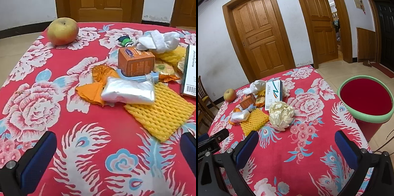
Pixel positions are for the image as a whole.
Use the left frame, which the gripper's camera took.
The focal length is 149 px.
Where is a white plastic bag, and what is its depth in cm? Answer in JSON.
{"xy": [128, 93], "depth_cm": 19.2}
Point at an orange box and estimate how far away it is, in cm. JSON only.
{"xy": [136, 61], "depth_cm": 22.5}
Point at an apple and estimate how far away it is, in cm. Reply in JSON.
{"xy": [63, 31], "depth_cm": 29.1}
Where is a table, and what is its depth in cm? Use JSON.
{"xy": [169, 172], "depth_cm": 15.2}
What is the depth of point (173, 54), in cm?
25.0
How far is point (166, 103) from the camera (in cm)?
21.1
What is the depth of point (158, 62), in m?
0.262
